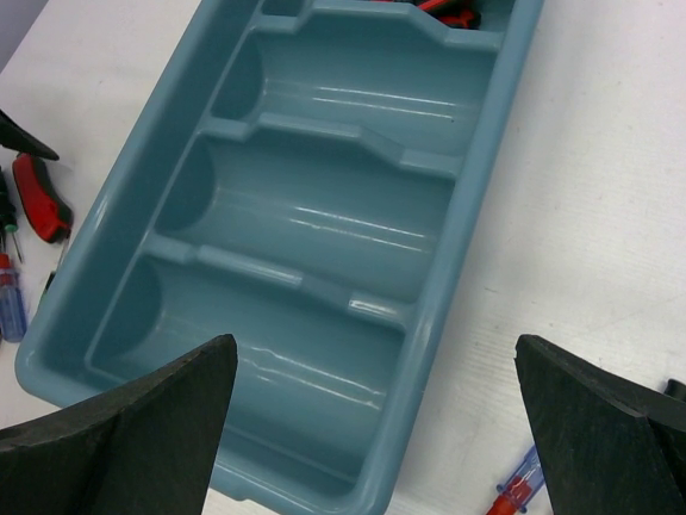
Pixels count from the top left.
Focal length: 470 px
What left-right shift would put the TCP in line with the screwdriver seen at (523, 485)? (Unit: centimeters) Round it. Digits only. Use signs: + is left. -10
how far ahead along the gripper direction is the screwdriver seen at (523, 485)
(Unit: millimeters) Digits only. 18
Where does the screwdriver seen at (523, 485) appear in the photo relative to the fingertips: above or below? below
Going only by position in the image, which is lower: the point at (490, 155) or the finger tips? the finger tips
